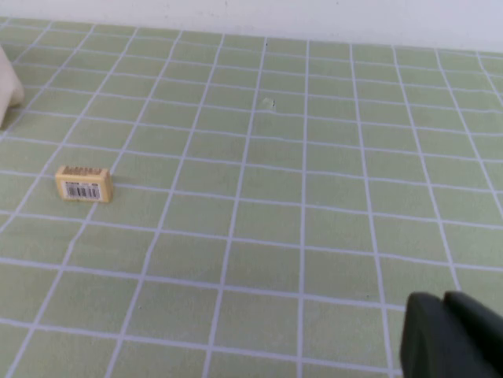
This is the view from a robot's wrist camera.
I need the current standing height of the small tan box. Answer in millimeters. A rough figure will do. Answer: 22
